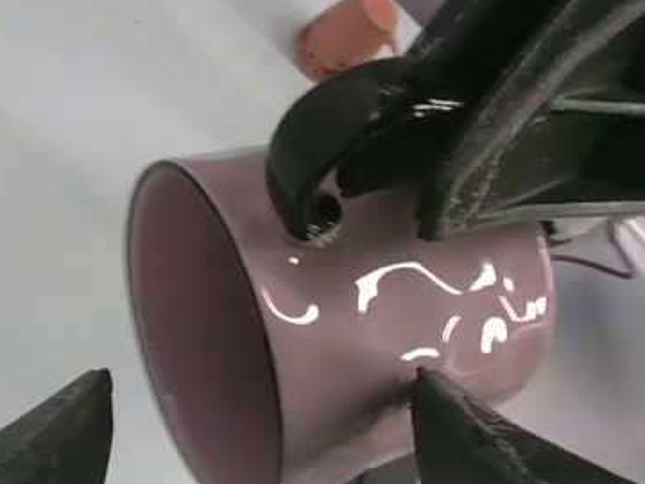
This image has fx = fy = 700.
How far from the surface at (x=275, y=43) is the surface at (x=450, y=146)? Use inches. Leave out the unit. 22.7
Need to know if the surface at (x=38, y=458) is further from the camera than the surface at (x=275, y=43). No.
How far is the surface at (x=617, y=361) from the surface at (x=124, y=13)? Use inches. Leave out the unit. 27.1
